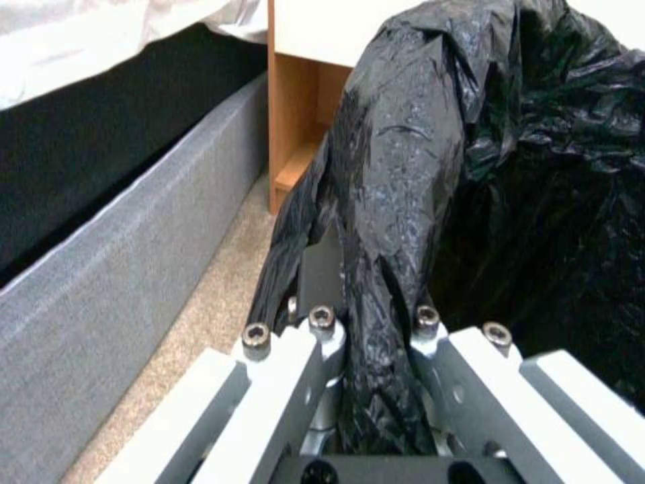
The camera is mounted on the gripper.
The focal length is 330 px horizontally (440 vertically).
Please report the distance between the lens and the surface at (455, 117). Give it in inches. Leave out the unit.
4.8
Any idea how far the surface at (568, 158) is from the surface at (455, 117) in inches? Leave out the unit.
3.8
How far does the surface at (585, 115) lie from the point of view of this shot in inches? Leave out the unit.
6.4
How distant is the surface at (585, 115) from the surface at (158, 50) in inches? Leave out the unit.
19.0
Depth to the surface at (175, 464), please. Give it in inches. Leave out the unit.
2.5
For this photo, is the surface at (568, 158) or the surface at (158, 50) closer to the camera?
surface at (568, 158)
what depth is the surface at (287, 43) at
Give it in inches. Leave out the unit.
22.7
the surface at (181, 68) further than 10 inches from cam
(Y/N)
Y
